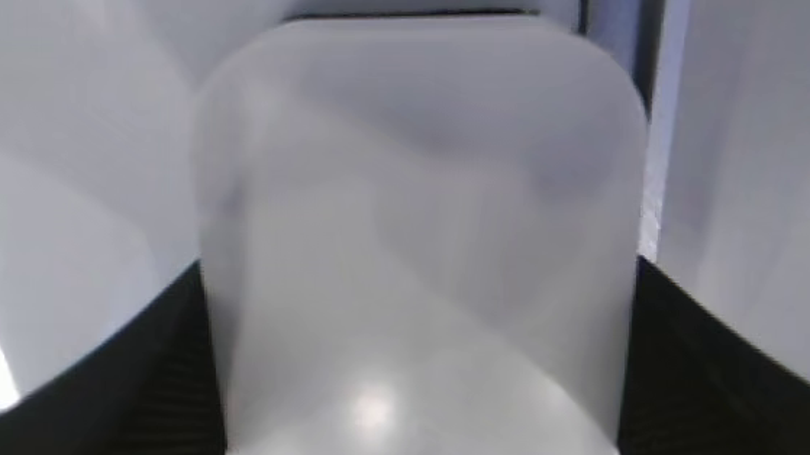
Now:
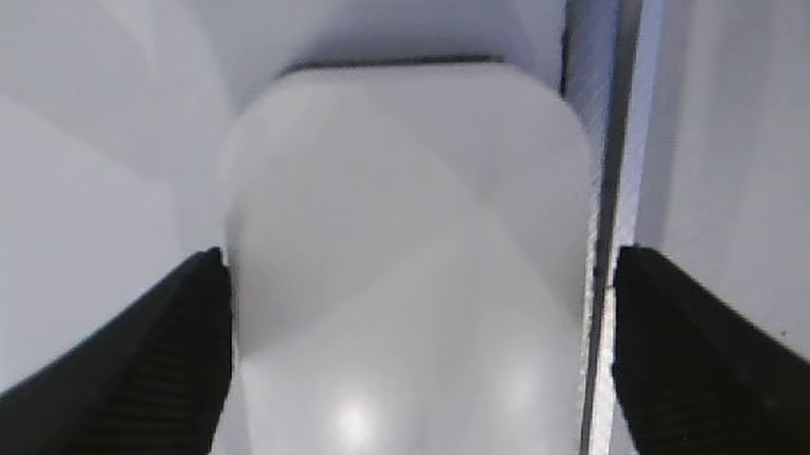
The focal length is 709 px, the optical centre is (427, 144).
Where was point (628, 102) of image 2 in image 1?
[656, 47]
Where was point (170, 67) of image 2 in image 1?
[143, 21]
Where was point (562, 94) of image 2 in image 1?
[583, 41]
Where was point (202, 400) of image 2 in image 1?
on the gripper
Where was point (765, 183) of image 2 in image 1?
[809, 135]
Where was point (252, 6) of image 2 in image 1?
out of view
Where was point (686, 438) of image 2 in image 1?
on the gripper
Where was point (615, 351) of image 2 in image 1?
on the gripper
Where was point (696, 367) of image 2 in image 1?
on the gripper
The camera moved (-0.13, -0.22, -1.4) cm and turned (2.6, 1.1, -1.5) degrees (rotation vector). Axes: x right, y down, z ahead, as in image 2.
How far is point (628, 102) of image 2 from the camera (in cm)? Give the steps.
Match in image 1: (656, 47)
Lens distortion: small
Without the rotation = (656, 47) rotated by (-2.6, -1.1, 1.5) degrees = (642, 86)
Parallax in y = 86 - 102 = -16 px
Pixels from centre = 86 - 144 = -58 px
Depth = (focal length * move down - pixels from centre * move ahead) / parallax = (709 * (-0.22) - (-58) * (-1.4)) / (-16) = (-155.98 - 81.2) / (-16) = -237.18 / (-16) = 14.8 cm
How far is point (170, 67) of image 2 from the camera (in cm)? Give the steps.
Match in image 1: (143, 21)
Lens distortion: small
Without the rotation = (143, 21) rotated by (-2.6, -1.1, 1.5) degrees = (132, 46)
Parallax in x = 132 - 170 = -38 px
Pixels from centre = 132 - 427 = -295 px
Depth = (focal length * move right - pixels from centre * move ahead) / parallax = (709 * (-0.13) - (-295) * (-1.4)) / (-38) = (-92.17 - 413) / (-38) = -505.17 / (-38) = 13.3 cm
